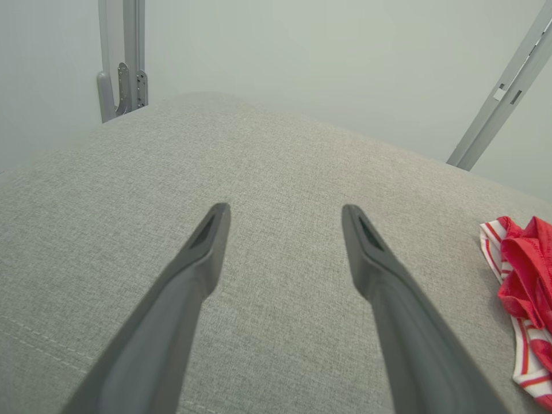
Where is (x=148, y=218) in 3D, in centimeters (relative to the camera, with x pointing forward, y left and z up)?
(23.0, 10.5, -0.9)

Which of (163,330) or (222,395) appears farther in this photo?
(222,395)

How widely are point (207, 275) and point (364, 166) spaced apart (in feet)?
1.081

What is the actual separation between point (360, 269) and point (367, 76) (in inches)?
29.50

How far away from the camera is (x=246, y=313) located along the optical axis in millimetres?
193

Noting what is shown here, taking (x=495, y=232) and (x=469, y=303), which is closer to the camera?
(x=469, y=303)

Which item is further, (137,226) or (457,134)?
(457,134)

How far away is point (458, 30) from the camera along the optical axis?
610 millimetres

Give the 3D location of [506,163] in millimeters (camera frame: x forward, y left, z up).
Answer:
(737, -622, 117)

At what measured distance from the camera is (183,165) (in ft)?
0.950

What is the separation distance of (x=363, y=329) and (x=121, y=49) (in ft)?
3.189

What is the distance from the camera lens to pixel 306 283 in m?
0.216

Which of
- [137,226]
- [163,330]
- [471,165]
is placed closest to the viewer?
[163,330]

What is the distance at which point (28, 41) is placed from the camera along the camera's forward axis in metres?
0.530

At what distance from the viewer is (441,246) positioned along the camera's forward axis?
0.277m

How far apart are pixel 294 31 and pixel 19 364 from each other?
789 mm

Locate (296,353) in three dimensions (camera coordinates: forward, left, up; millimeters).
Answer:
(184, -14, -95)

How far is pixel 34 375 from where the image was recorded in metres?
0.157

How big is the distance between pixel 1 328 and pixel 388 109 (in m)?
0.815

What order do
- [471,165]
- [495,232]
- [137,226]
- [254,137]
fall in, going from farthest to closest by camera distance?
[471,165], [254,137], [495,232], [137,226]

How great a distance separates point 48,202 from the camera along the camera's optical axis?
0.728 feet

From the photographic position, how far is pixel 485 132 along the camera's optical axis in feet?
2.336

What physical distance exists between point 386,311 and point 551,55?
86.7 centimetres
